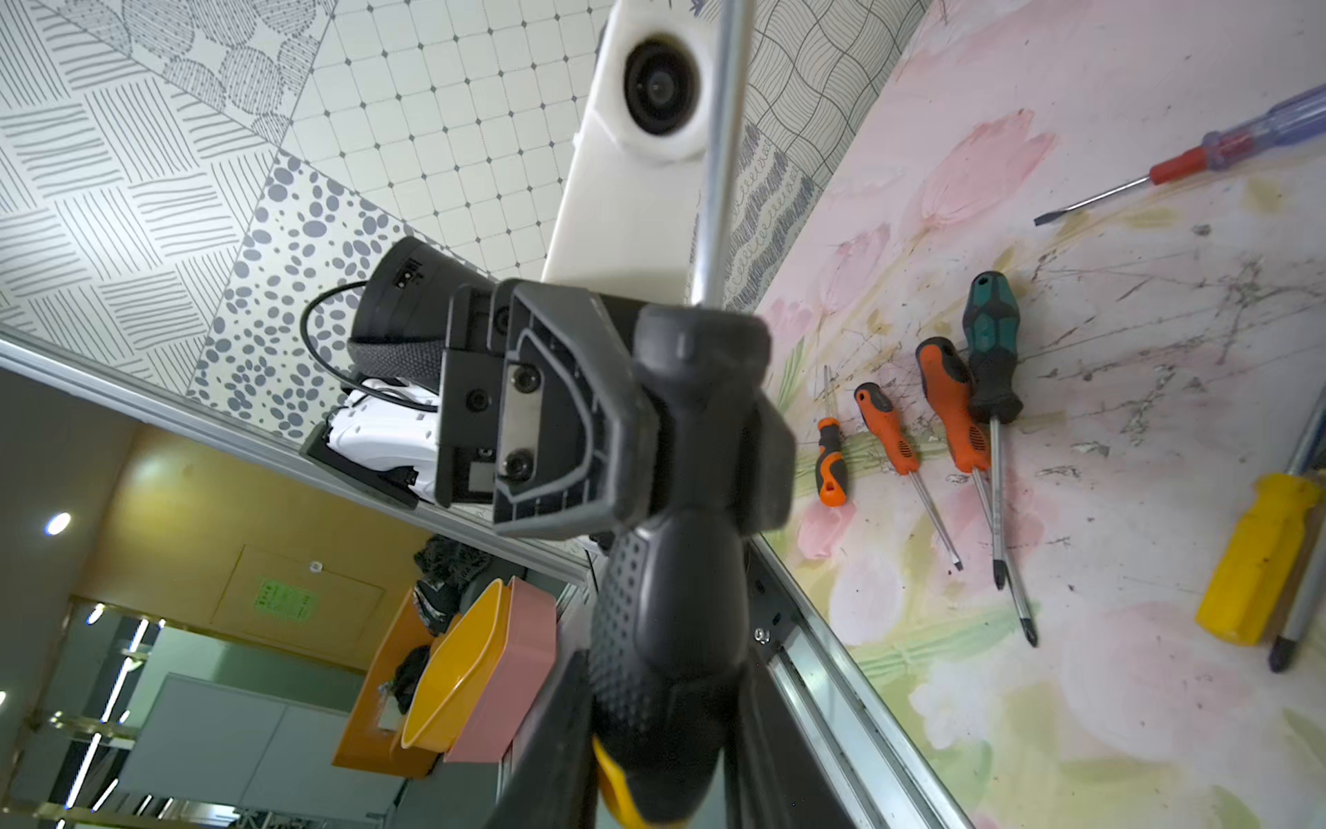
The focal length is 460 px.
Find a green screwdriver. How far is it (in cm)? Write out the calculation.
Pixel: (992, 315)
Edge pixels: (988, 271), (1005, 579)
Apparent span = sqrt((1005 - 988)**2 + (579 - 271)**2) = 308 px
Real span ~ 20.0 cm
Depth = focal length * real span / apparent span = 460 * 20.0 / 308 = 29.9 cm
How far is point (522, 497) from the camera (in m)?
0.112
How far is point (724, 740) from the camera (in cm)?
7.9
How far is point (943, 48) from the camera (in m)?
0.548
